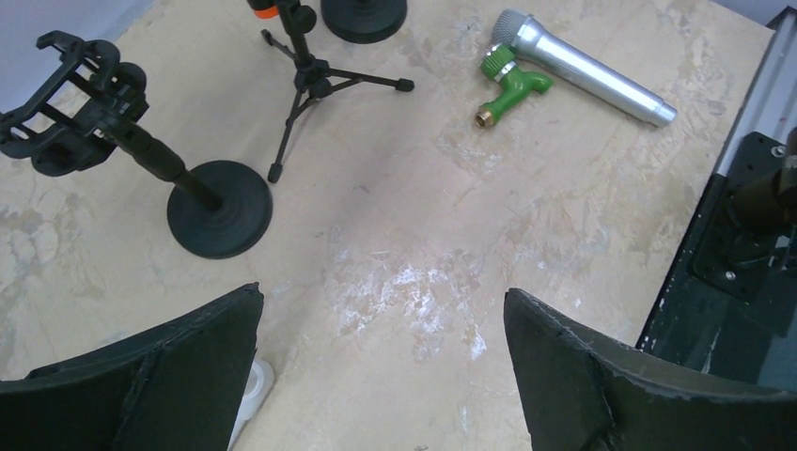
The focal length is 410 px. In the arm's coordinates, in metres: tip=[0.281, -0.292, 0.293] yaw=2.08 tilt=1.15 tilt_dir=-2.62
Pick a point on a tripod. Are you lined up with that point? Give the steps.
Tripod: pixel (314, 85)
Going straight down, the gripper lands at: (396, 336)
Gap right in the picture ~ -0.087 m
Gap up in the picture ~ 0.249 m
Picture right, in the arm's axes = (cos(yaw), sin(yaw)) = (cos(2.08), sin(2.08)) = (-0.487, 0.873)
Picture up, in the arm's axes = (-sin(yaw), cos(yaw)) = (-0.873, -0.487)
Move = gap right * picture right + gap up * picture up = -0.087 * (-0.487, 0.873) + 0.249 * (-0.873, -0.487) = (-0.175, -0.197) m
New position = tip + move = (0.281, -0.292) + (-0.175, -0.197) = (0.106, -0.489) m
Distance to move = sqrt((-0.175)**2 + (-0.197)**2) = 0.264 m
Lined up (within 0.02 m)? 0.264 >= 0.02, so no
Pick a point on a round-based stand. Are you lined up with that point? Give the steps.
Round-based stand: pixel (217, 234)
Going straight down, the gripper lands at: (396, 336)
Gap right in the picture ~ -0.187 m
Gap up in the picture ~ 0.100 m
Picture right, in the arm's axes = (cos(yaw), sin(yaw)) = (cos(2.08), sin(2.08)) = (-0.487, 0.873)
Picture up, in the arm's axes = (-sin(yaw), cos(yaw)) = (-0.873, -0.487)
Move = gap right * picture right + gap up * picture up = -0.187 * (-0.487, 0.873) + 0.100 * (-0.873, -0.487) = (0.004, -0.212) m
New position = tip + move = (0.281, -0.292) + (0.004, -0.212) = (0.285, -0.504) m
Distance to move = sqrt(0.004**2 + (-0.212)**2) = 0.212 m
Lined up (within 0.02 m)? 0.212 >= 0.02, so no
